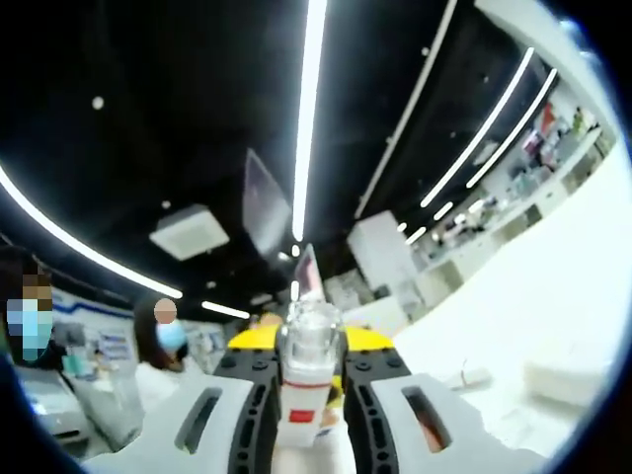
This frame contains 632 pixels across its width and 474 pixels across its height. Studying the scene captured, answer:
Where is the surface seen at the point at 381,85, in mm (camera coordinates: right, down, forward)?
(860, -1912, 2036)

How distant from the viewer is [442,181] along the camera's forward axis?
3.980 metres

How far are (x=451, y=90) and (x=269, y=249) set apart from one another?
334.1 cm

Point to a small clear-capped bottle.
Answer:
[309, 370]

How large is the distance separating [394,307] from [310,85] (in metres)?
2.285

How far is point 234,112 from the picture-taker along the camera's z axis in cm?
176.6

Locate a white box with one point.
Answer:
[565, 378]

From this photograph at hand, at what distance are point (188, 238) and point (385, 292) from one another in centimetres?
367.9

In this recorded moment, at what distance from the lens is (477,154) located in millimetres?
3180

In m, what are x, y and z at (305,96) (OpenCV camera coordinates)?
(-0.068, -1.270, 1.586)

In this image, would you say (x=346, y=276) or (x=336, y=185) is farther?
(x=346, y=276)

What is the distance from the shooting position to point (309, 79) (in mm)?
1433

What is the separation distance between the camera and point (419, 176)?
12.825ft

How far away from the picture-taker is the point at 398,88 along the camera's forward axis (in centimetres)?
212.0

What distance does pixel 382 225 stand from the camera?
448.6 cm

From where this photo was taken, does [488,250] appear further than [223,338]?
No

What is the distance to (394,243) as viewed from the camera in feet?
14.074

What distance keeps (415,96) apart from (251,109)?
2085 millimetres

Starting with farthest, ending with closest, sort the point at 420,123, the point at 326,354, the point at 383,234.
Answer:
the point at 383,234 → the point at 420,123 → the point at 326,354
